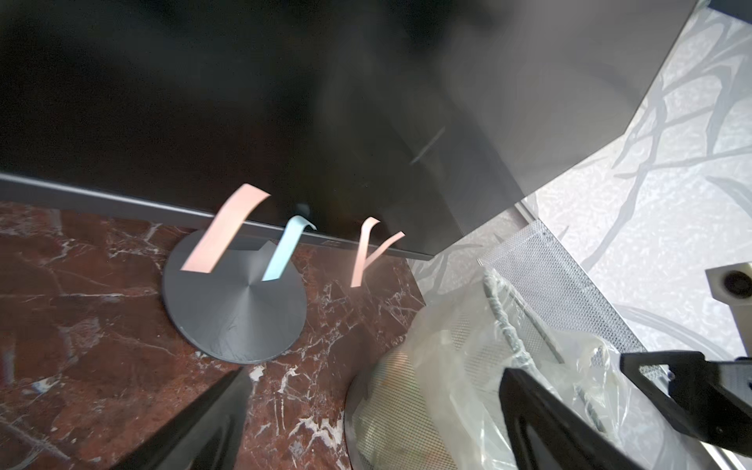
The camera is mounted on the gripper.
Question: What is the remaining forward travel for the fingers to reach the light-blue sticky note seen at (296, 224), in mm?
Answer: 144

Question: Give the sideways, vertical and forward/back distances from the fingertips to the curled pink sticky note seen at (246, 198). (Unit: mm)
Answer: 87 left, 27 up and 108 forward

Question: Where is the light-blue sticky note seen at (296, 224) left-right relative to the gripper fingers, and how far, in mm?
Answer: 67 left

